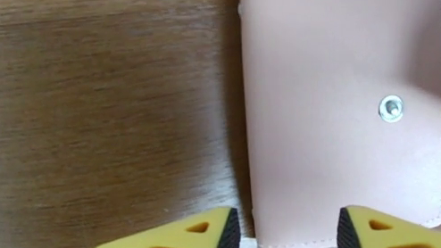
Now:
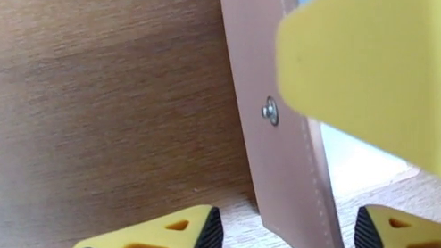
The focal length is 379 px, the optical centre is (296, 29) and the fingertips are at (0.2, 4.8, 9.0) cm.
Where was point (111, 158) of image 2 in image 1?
[63, 165]
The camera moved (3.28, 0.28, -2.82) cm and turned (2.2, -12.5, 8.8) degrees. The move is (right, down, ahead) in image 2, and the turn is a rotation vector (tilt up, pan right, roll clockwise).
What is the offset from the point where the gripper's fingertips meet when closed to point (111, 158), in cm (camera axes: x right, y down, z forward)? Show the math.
In image 1: (63, 165)
Lens distortion: small
Without the rotation = (63, 165) rotated by (-2.2, 12.5, -8.8) degrees = (184, 193)
Shift in x = 184 - 111 = 73 px
Pixels from centre = 184 - 296 = -112 px
Depth = (focal length * move right - pixels from centre * move ahead) / shift = (379 * 3.28 - (-112) * (-2.82)) / 73 = (1243.12 - 315.84) / 73 = 927.28 / 73 = 12.7 cm
Right of the camera ~ -7.3 cm
Down from the camera ~ 5.0 cm
Offset = (right, down, depth) - fingertips = (-7.3, 5.0, 12.7) - (0.2, 4.8, 9.0) = (-7.5, 0.2, 3.7) cm
Between the fingers? no
